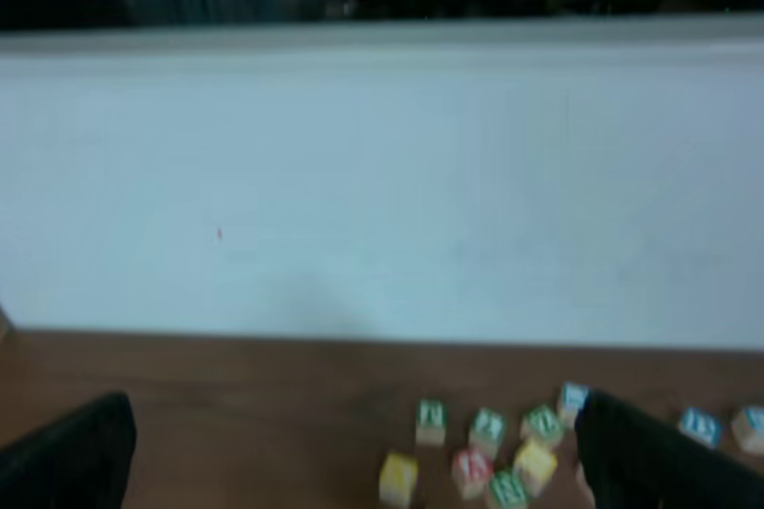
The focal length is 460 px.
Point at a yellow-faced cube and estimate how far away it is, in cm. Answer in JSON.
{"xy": [399, 467], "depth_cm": 44.6}
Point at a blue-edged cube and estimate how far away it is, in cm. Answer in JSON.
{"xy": [759, 429], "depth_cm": 46.4}
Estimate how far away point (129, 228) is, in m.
0.544
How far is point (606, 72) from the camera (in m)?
0.402
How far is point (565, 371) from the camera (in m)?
0.568
